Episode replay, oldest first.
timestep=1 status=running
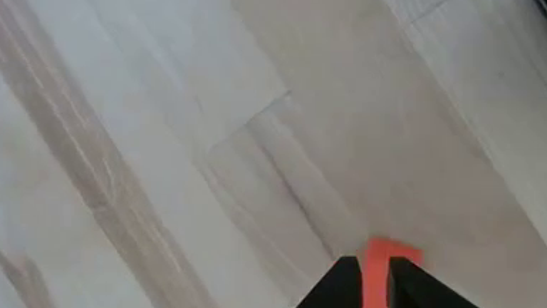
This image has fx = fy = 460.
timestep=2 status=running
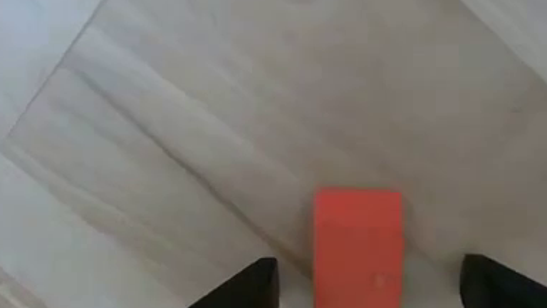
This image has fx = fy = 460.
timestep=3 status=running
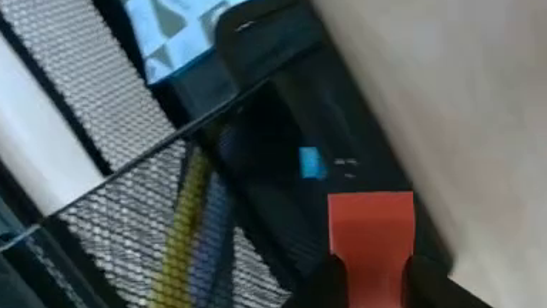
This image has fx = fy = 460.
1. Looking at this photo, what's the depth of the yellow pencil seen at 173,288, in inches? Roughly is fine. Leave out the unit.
6
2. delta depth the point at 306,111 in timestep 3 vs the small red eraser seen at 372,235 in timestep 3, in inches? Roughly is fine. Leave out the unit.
2
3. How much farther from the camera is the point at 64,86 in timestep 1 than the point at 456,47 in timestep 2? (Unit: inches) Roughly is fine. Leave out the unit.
4
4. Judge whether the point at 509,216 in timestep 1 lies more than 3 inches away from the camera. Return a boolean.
True
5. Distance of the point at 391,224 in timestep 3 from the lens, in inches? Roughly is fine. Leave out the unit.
4
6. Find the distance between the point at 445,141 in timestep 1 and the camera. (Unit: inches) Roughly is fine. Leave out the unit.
6
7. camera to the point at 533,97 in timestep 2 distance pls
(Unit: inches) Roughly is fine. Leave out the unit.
3
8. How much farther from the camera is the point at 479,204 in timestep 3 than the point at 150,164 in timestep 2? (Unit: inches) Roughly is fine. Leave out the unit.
3
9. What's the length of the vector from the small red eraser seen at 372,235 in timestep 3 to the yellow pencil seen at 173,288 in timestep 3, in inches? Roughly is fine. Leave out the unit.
4
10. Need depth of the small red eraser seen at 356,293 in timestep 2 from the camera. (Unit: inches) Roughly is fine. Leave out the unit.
3
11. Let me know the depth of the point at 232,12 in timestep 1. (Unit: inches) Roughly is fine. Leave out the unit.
7
